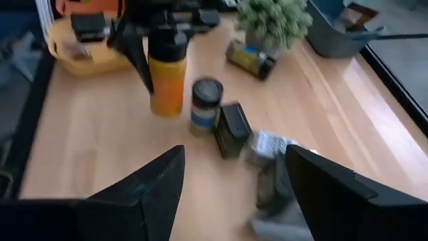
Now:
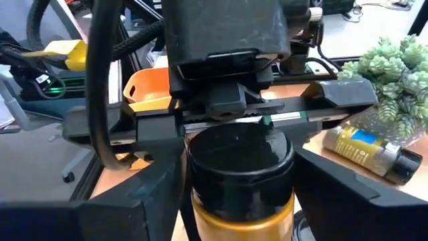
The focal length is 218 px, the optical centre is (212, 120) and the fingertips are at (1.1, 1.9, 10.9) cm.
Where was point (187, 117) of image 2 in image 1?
[138, 25]
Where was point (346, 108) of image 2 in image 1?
[209, 24]
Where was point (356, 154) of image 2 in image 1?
[244, 61]
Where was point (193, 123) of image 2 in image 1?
[142, 27]
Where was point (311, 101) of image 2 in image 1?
[194, 20]
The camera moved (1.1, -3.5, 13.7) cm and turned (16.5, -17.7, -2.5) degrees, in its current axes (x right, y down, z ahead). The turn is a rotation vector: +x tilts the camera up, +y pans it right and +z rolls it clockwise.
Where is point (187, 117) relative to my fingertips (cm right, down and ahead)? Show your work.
Same point in image 1: (138, 25)
Lens distortion: too large to triangulate
Estimated depth: about 12.8 cm
Right of the camera = (x - centre x) * depth / focal length = (187 - 212) * 12.8 / 218 = -1.5 cm
Down from the camera = (y - centre y) * depth / focal length = (117 - 120) * 12.8 / 218 = -0.2 cm
From the fingertips = (right, down, depth) - fingertips = (-1.5, -0.2, 12.8) - (1.1, 1.9, 10.9) = (-2.6, -2.1, 1.9) cm
Would closing now pinch that exact spot? no
